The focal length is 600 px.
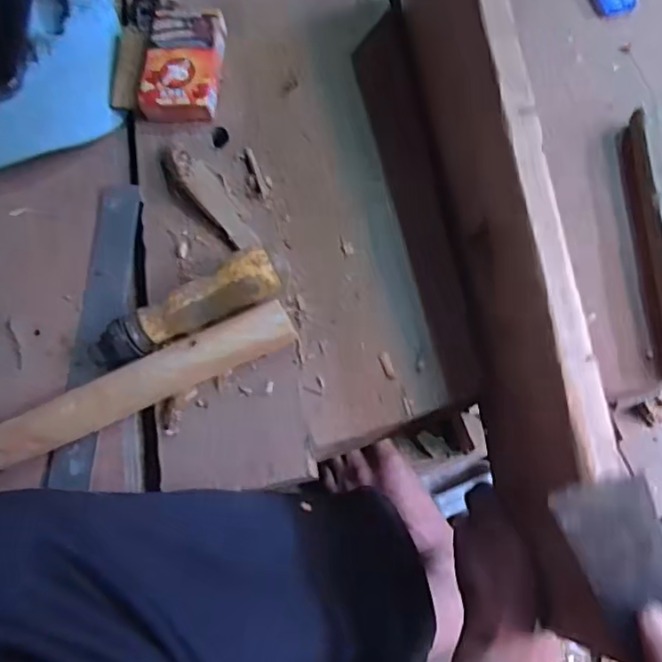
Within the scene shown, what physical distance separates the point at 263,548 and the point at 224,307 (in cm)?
15.1

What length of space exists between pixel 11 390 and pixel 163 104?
8.88 inches

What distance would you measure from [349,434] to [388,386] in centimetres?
3.9

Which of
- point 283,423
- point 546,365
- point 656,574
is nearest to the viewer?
point 656,574

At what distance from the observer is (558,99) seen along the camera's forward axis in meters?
0.437

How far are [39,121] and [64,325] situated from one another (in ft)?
0.519

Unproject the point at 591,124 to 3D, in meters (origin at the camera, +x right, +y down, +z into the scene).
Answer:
(0.189, -0.150, 0.429)

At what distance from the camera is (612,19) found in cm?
44.9

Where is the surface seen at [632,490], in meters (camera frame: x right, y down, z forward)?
(0.146, 0.077, 0.287)

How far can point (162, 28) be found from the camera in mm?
457

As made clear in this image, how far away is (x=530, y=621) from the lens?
0.339m

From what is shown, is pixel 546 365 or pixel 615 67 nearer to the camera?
pixel 546 365

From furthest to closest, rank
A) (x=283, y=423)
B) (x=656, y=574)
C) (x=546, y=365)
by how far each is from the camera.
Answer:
(x=283, y=423), (x=546, y=365), (x=656, y=574)

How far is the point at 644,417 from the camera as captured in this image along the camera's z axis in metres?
0.534

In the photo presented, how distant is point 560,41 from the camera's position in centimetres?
45.0

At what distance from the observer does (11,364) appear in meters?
0.414

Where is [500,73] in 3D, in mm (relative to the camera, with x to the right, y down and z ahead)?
(98, -149, 342)

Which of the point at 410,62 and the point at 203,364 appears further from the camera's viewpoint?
the point at 410,62

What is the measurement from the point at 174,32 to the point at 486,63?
0.242 m

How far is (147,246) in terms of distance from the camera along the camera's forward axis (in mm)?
428

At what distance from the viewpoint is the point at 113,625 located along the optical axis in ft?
0.822

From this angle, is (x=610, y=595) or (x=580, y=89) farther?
(x=580, y=89)

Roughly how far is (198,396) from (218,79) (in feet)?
0.787
